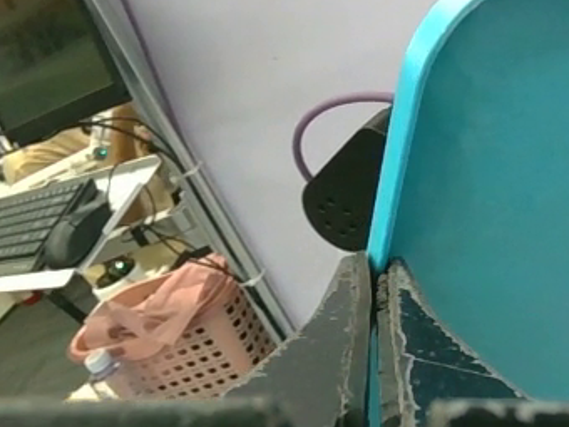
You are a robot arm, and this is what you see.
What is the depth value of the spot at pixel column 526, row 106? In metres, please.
0.139m.
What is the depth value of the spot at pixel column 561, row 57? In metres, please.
0.135m.
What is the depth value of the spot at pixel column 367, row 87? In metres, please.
0.885m.
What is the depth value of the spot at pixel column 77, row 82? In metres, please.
0.828m.
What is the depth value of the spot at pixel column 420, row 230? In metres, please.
0.150m.
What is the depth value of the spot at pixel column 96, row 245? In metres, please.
0.845m.
